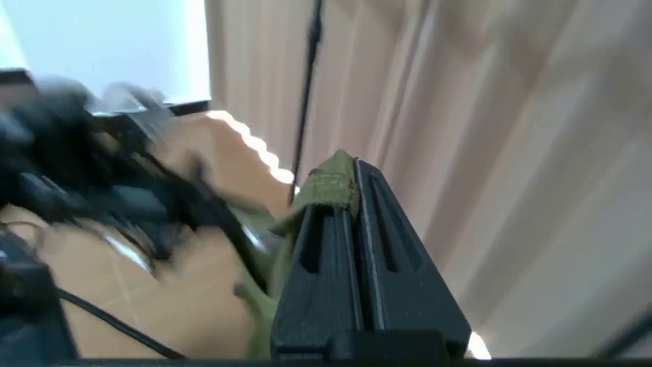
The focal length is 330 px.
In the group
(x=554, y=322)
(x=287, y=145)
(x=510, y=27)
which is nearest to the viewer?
(x=510, y=27)

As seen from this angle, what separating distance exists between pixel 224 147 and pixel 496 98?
1.220 m

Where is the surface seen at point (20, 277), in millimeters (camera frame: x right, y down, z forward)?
(-421, 128, 451)

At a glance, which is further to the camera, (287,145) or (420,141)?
(287,145)

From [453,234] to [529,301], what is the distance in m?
0.250

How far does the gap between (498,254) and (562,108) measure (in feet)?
1.317

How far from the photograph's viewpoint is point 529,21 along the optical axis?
23.15 inches

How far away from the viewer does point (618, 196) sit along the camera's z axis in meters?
0.618

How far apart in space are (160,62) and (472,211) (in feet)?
5.312

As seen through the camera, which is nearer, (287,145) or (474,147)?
(474,147)

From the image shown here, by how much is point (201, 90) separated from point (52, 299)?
161.8 cm

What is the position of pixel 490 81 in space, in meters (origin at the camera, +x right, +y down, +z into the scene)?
(0.346, -0.217, 0.677)

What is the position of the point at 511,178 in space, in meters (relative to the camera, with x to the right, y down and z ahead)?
(0.428, -0.015, 0.744)

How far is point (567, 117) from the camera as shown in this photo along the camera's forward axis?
617 millimetres

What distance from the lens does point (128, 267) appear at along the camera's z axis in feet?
3.477

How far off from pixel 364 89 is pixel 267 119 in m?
0.527

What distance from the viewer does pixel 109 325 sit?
86.1 cm

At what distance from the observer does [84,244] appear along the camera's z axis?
1113 mm

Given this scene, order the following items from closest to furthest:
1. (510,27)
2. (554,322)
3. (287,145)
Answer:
(510,27) → (554,322) → (287,145)

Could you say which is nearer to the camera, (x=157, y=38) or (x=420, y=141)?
(x=420, y=141)

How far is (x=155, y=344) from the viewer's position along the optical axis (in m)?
0.869

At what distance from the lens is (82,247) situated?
1101mm

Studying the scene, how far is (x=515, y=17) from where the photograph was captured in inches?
23.52
